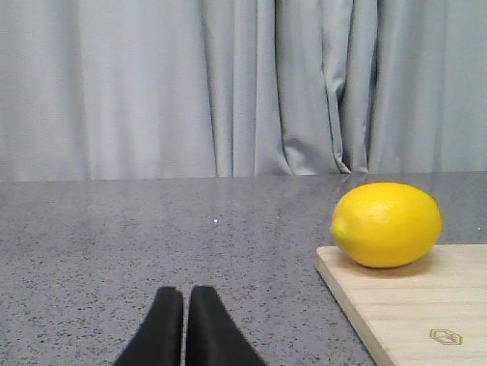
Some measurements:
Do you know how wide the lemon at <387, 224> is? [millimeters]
Approximately 79 millimeters.
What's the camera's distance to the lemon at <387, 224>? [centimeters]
Approximately 34.3 centimeters.
